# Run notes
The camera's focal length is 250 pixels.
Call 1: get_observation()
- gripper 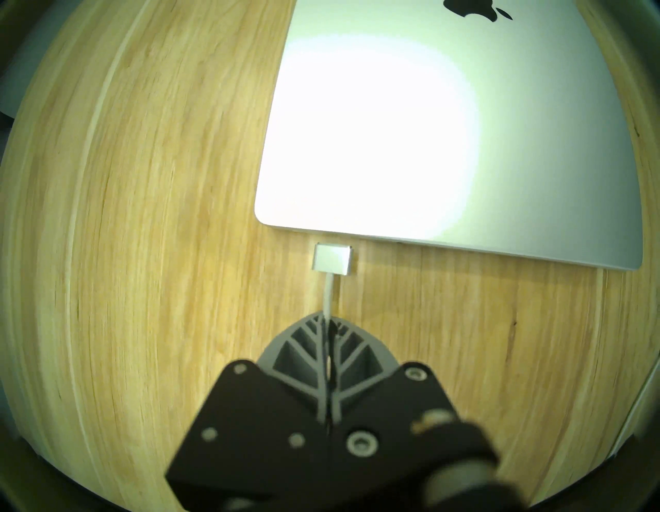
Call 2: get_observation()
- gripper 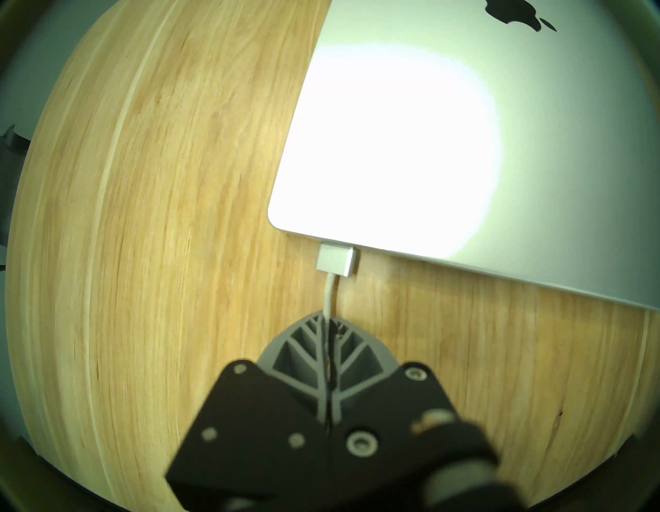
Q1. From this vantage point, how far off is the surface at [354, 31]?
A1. 12.0 cm

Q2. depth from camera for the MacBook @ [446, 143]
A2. 10.2 cm

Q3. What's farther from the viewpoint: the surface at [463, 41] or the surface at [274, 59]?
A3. the surface at [274, 59]

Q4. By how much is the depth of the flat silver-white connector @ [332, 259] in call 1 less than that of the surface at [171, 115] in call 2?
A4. 5.0 cm

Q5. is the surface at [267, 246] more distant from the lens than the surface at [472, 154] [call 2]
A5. yes

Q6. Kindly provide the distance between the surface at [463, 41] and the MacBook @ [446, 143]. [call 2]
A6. 6.3 cm

